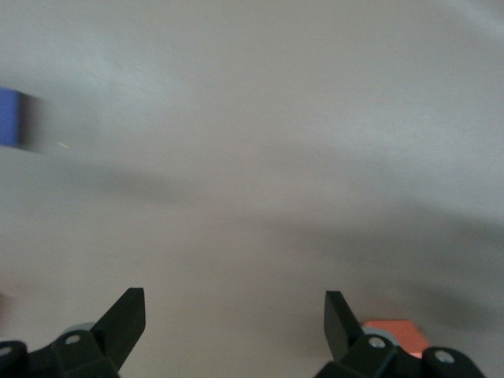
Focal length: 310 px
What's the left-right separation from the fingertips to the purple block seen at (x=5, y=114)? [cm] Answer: 25.0 centimeters to the left, roughly.
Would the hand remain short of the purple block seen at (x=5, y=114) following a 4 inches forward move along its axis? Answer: yes
